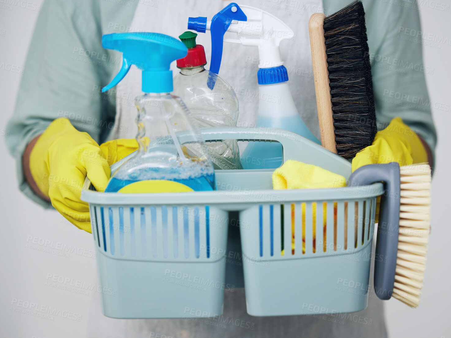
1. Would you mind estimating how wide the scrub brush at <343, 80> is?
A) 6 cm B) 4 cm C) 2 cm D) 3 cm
A
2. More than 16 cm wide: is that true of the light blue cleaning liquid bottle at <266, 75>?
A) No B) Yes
A
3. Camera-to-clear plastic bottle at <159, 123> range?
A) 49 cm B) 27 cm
A
